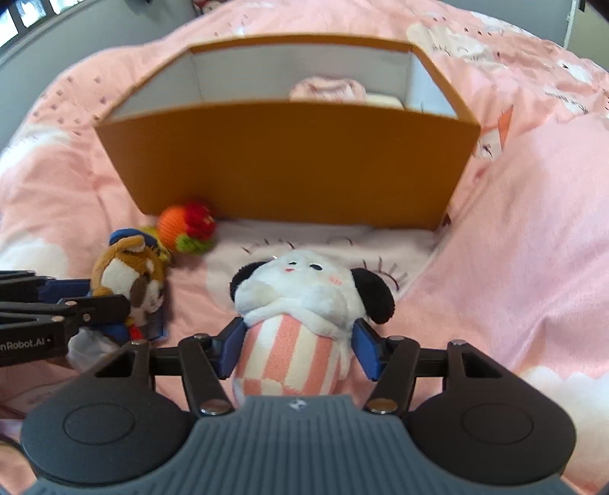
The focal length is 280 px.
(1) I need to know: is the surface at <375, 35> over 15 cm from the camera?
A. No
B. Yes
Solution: B
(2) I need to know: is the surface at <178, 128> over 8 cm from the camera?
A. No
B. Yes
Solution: B
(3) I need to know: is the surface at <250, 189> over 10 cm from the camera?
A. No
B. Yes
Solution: B
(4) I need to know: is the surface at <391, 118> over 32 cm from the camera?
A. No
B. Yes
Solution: A
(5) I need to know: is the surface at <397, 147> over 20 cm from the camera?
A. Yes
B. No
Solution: B
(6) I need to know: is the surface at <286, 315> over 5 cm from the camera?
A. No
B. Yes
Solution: B
